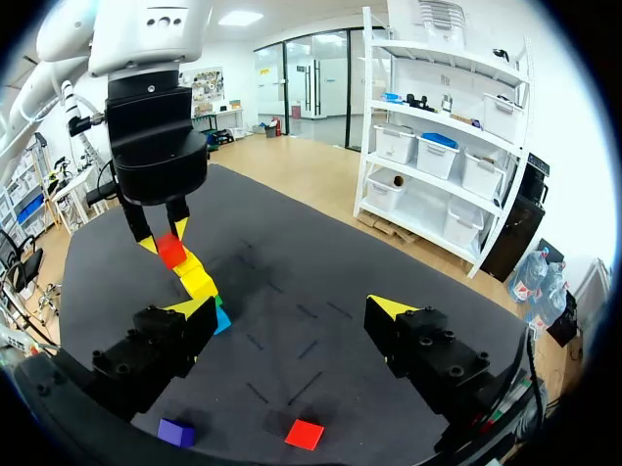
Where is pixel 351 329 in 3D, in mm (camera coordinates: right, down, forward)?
(57, 133, 261)

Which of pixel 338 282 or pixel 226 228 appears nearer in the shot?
pixel 338 282

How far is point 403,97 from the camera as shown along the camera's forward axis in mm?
1352

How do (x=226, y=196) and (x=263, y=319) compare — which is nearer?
(x=263, y=319)

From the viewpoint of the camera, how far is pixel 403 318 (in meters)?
0.073

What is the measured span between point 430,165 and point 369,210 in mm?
630

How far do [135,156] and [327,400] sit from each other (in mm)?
289

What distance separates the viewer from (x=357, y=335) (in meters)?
0.253

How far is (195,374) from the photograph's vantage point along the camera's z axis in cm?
18.7

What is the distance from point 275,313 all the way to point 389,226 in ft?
4.856

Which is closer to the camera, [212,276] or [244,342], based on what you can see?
[244,342]

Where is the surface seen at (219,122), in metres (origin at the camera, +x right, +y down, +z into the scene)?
(-1.836, -2.255, 3.503)

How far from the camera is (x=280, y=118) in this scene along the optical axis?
3917mm

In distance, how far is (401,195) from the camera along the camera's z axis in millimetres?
1537

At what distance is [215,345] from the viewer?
22.7cm

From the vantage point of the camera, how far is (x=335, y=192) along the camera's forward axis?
214.6 cm

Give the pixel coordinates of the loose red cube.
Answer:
[304, 433]

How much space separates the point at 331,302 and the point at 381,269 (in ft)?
0.370
